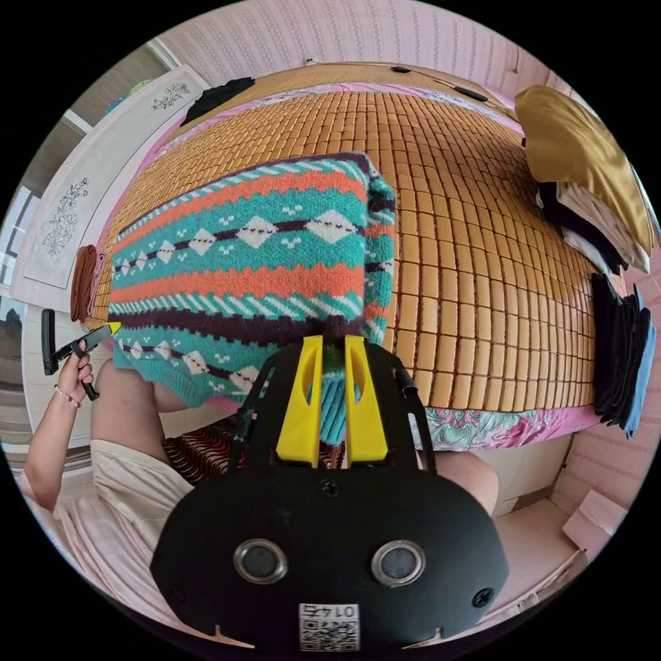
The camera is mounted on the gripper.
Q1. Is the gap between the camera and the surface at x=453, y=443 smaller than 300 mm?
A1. yes

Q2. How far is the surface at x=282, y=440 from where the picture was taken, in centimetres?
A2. 6.2 cm

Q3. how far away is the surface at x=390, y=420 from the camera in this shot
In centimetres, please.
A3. 6.9 cm

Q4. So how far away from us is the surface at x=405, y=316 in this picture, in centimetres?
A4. 20.8 cm

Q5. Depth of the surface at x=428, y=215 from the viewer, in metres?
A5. 0.214 m

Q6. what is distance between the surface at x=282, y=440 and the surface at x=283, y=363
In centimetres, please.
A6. 4.2 cm

